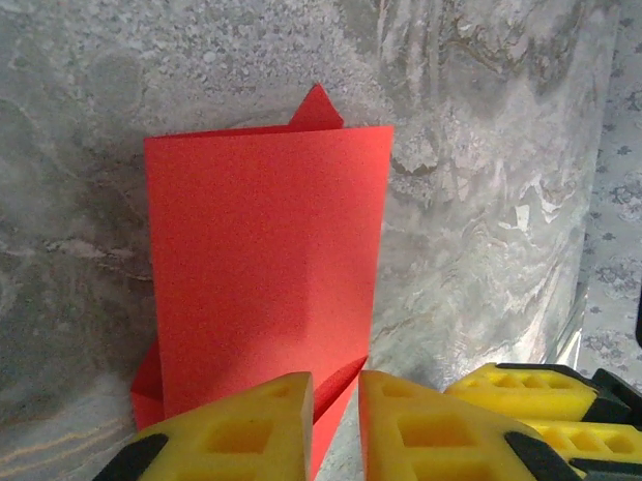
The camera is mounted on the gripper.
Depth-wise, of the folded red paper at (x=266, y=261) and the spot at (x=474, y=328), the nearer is the folded red paper at (x=266, y=261).
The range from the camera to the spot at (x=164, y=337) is 98 mm.
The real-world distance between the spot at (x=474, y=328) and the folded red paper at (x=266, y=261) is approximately 201 mm.
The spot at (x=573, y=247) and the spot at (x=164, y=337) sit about 468 mm from each other.
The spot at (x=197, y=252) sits 99 mm from the camera.
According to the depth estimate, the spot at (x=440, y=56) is 172 mm from the camera.
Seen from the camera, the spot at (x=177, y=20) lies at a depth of 91 mm.
